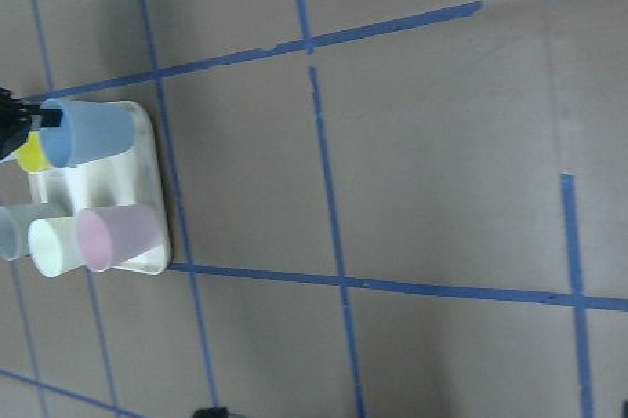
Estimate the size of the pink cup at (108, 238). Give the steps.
True size ≈ 9.9 cm
Endpoints: (78, 241), (162, 233)
Apparent size = √((162 - 78)² + (241 - 233)²) = 84 px
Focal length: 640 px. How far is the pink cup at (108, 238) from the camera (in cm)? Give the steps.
Depth = focal length · true size / apparent size = 640 · 9.9 / 84 = 75.4 cm
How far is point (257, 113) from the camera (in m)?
0.68
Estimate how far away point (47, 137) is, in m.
0.71
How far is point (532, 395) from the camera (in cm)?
55.0
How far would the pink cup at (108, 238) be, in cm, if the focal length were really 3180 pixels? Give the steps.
Depth = focal length · true size / apparent size = 3180 · 9.9 / 84 = 374.8 cm
